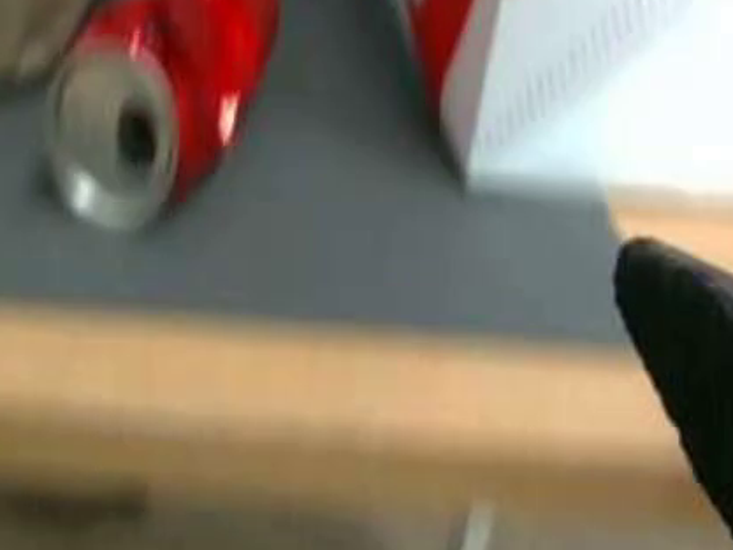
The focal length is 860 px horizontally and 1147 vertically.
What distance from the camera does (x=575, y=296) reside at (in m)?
0.327

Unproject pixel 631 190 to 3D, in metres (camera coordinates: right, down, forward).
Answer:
(0.108, -0.027, 0.385)

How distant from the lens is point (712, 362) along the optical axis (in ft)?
0.372

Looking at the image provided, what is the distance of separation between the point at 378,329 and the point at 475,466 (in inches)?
1.92

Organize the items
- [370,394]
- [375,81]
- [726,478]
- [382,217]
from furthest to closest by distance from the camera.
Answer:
1. [375,81]
2. [382,217]
3. [370,394]
4. [726,478]

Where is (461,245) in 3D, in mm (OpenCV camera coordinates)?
(34, -9, 339)

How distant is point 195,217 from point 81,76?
60 mm

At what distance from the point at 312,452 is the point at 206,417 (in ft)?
0.106

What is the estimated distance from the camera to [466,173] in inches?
14.76

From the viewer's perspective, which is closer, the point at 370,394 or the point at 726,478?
the point at 726,478

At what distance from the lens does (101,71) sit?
11.85 inches

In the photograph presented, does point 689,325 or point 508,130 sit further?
point 508,130

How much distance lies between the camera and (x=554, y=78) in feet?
1.187

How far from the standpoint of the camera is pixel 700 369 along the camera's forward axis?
116mm

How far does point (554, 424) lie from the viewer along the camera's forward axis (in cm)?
27.4

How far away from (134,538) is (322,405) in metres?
0.948

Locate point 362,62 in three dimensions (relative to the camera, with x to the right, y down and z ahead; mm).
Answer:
(-3, -84, 454)

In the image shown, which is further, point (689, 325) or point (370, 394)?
point (370, 394)

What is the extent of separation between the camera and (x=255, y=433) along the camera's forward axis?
0.834 ft

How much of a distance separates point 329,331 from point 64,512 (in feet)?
3.204

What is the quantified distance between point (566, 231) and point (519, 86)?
1.85 inches

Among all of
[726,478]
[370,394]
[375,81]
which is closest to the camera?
[726,478]

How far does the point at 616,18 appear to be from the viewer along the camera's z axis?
0.355 m
